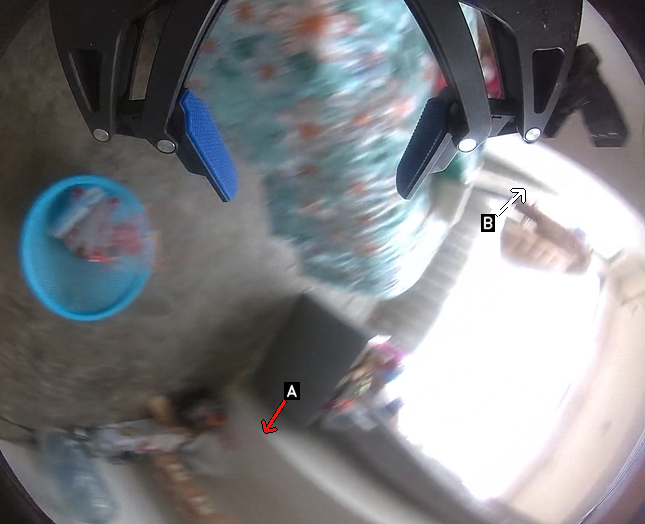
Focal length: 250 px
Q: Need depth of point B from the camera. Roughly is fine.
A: around 1333 mm
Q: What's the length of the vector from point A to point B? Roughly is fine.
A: around 2301 mm
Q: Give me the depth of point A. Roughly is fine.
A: around 1003 mm
